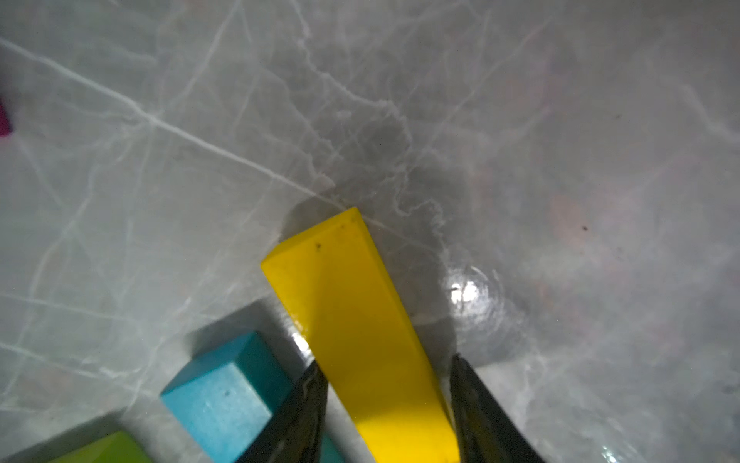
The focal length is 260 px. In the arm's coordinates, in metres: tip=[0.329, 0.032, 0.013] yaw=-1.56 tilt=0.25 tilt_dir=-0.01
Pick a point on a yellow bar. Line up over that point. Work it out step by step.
Yellow bar: at (352, 317)
Spot straight below the gripper: (380, 374)
Gap right in the image ≈ -0.008 m
Gap up in the image ≈ 0.029 m
Image right, in the arm's axes = (cos(yaw), sin(yaw)) = (cos(-1.56), sin(-1.56)) = (0.011, -1.000)
Image up, in the arm's axes = (-sin(yaw), cos(yaw)) = (1.000, 0.011)
Move = gap right · image right + gap up · image up = -0.008 · (0.011, -1.000) + 0.029 · (1.000, 0.011) = (0.029, 0.008) m
Target = tip + move = (0.329, 0.032) + (0.029, 0.008) = (0.358, 0.040) m
Distance to move = √(0.029² + 0.008²) = 0.030 m
Lined up already (within 0.02 m)? 0.030 ≥ 0.02, so no
